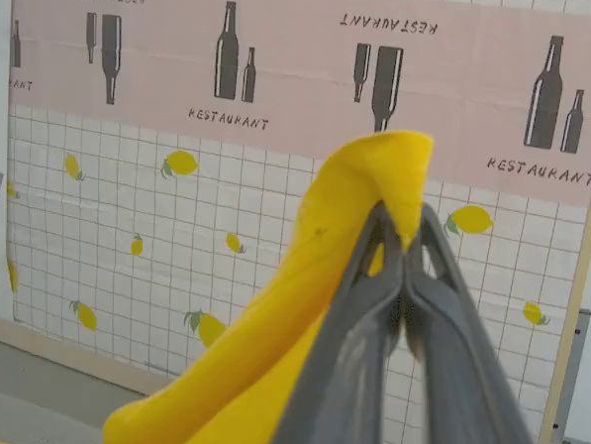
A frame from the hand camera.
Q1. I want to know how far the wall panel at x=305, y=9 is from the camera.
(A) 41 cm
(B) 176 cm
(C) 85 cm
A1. C

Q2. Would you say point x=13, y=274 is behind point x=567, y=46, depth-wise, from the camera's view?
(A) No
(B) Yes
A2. B

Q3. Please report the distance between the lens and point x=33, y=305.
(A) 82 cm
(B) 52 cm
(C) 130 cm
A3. C

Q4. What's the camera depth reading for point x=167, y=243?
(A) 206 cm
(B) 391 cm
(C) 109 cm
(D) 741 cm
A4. C

